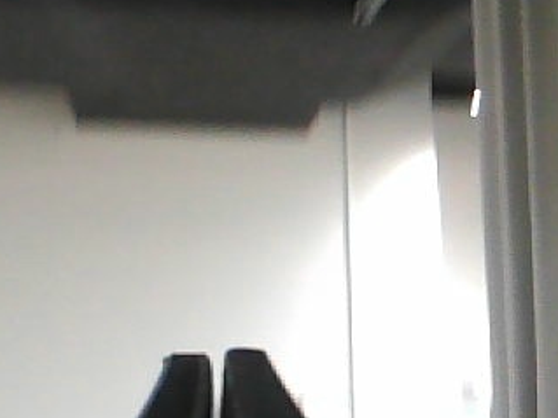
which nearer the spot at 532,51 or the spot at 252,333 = spot at 532,51
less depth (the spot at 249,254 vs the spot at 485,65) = spot at 485,65
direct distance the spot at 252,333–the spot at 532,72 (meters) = 1.55
